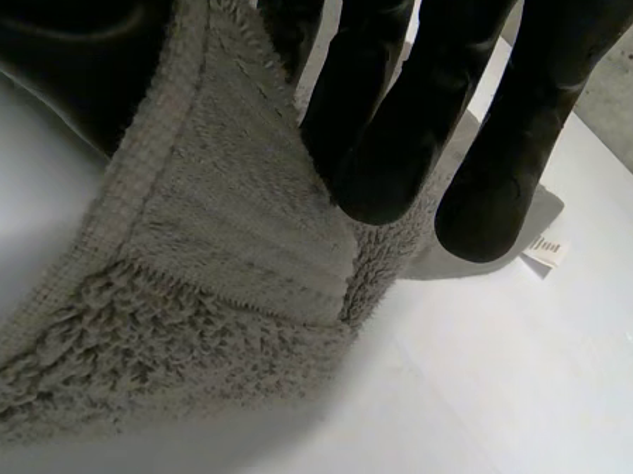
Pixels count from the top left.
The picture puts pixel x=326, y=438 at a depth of 16.4 centimeters.
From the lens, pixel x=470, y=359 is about 22.9 centimeters away.
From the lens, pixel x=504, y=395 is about 22.5 centimeters away.
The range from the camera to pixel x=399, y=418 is 18.6 centimeters.
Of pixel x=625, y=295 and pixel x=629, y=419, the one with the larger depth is pixel x=625, y=295.
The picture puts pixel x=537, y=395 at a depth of 23.9 centimeters.
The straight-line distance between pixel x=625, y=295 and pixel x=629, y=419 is 12.2 centimeters.
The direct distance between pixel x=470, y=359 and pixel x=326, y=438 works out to 8.9 centimeters.
